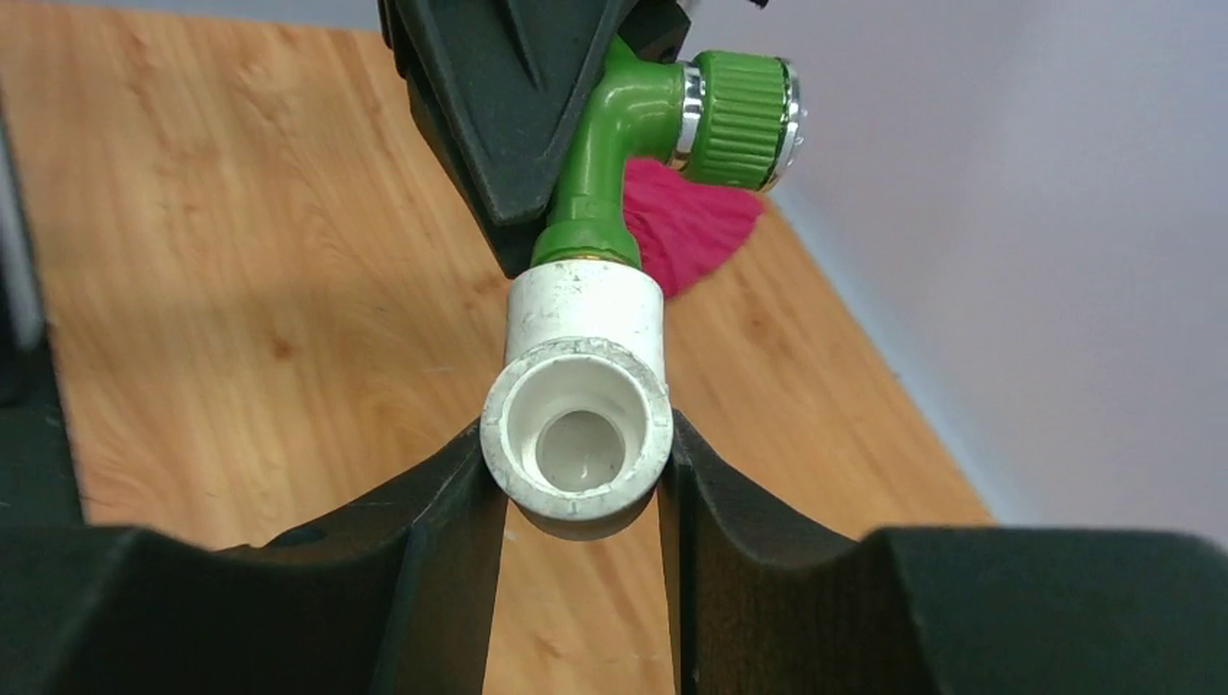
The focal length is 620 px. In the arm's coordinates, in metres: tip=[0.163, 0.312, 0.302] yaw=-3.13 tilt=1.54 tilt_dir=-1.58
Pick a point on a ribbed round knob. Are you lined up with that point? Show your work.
Ribbed round knob: at (743, 138)
Going straight down, the gripper lands at: (583, 425)
Gap right in the image: about 0.027 m
Gap up in the image: about 0.075 m
Image right, in the arm's axes = (cos(yaw), sin(yaw)) = (cos(-3.13), sin(-3.13)) = (-1.000, -0.012)
Image up, in the arm's axes = (-sin(yaw), cos(yaw)) = (0.012, -1.000)
Move = gap right * image right + gap up * image up = 0.027 * (-1.000, -0.012) + 0.075 * (0.012, -1.000) = (-0.026, -0.075) m
Goal = tip + move = (0.163, 0.312) + (-0.026, -0.075) = (0.137, 0.237) m
Length of the move = sqrt((-0.026)^2 + (-0.075)^2) = 0.079 m
Lined up (within 0.02 m)? 0.079 >= 0.02, so no
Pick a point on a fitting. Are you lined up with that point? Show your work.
Fitting: at (577, 416)
Going straight down, the gripper lands at: (583, 425)
Gap right in the image: about -0.009 m
Gap up in the image: about -0.010 m
Image right, in the arm's axes = (cos(yaw), sin(yaw)) = (cos(-3.13), sin(-3.13)) = (-1.000, -0.012)
Image up, in the arm's axes = (-sin(yaw), cos(yaw)) = (0.012, -1.000)
Move = gap right * image right + gap up * image up = -0.009 * (-1.000, -0.012) + (-0.010) * (0.012, -1.000) = (0.009, 0.010) m
Goal = tip + move = (0.163, 0.312) + (0.009, 0.010) = (0.172, 0.322) m
Length of the move = sqrt(0.009^2 + 0.010^2) = 0.013 m
Lined up (within 0.02 m)? 0.013 < 0.02, so yes
